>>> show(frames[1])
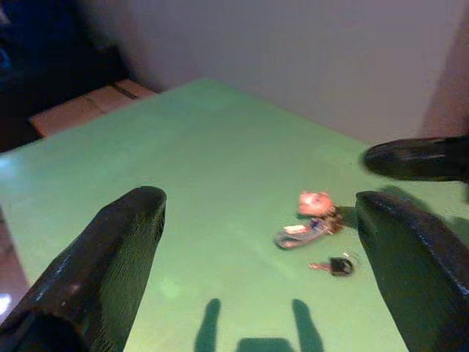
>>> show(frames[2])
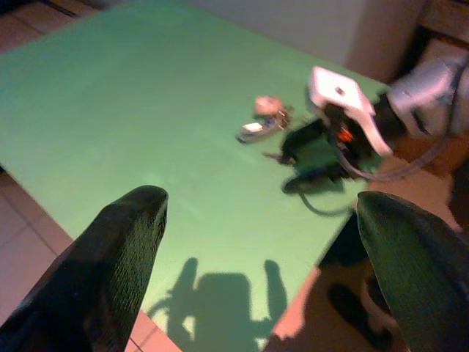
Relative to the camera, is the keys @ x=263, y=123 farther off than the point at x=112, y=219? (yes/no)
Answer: yes
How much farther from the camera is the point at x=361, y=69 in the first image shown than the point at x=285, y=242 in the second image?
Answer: 79 mm
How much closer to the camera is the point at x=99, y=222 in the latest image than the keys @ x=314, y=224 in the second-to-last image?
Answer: 267 mm
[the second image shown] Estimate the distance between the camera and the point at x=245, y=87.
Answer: approx. 456 mm
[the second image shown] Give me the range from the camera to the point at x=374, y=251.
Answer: approx. 90 mm
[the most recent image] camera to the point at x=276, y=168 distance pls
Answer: approx. 371 mm
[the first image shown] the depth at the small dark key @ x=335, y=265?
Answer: approx. 301 mm
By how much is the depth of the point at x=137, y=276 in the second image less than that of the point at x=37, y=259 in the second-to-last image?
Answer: 258 mm
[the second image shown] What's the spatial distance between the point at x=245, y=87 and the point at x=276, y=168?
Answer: approx. 158 mm
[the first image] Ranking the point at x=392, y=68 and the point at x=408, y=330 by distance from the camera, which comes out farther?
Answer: the point at x=392, y=68
